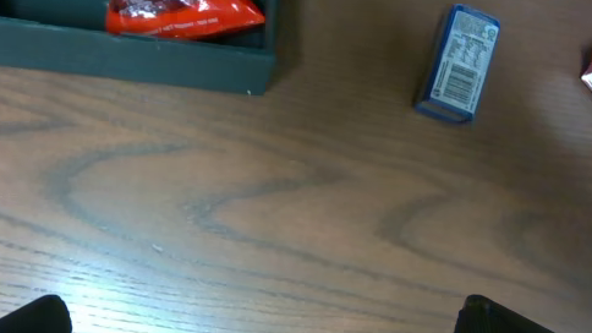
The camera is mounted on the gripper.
Query: What is the depth value of point <349, 74>? Report lengths in cm.
Result: 30.1cm
Query: Looking at this photo, what's the depth of point <503, 268>? Report lengths in cm.
Result: 30.8cm
Query: Guess how far point <233, 233> is from the lens. Report lengths in cm.
Result: 27.3cm
Query: Verify: point <164, 127> has smaller depth from the camera than point <506, 47>.
Result: Yes
Query: What distance separates point <354, 294> from the camera? Report lengths in cm.
Result: 28.4cm
Query: What's the range from the camera to point <453, 306>? Report lengths in cm.
Result: 29.7cm
Query: I want to know how far point <354, 294> is from point <503, 268>. Report lengths in cm.
Result: 11.7cm
